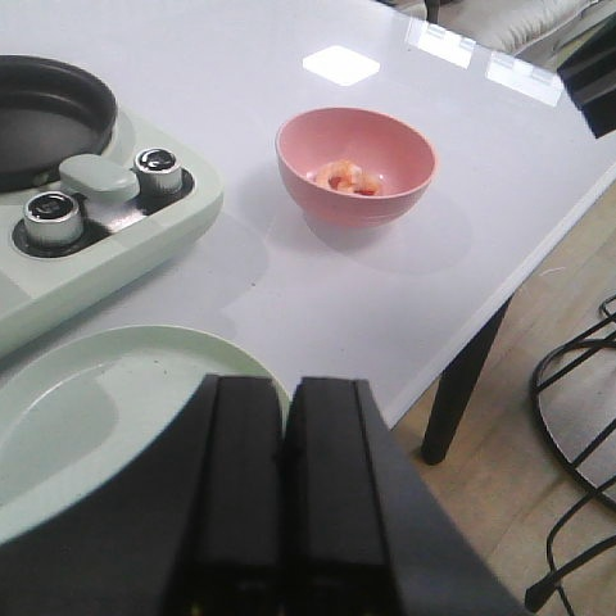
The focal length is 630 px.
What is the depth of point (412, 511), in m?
0.078
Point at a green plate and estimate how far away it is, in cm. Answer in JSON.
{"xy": [68, 422], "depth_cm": 37.4}
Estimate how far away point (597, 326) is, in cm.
156.5
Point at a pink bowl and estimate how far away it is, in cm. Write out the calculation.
Position in the image: (384, 146)
Endpoints: (279, 167), (435, 167)
Size in pixels = 435 - 279 = 156 px
Actual size: about 13.3 cm
Depth = focal length * actual size / size in pixels = 630 * 13.3 / 156 = 53.7 cm
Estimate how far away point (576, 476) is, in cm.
129.6
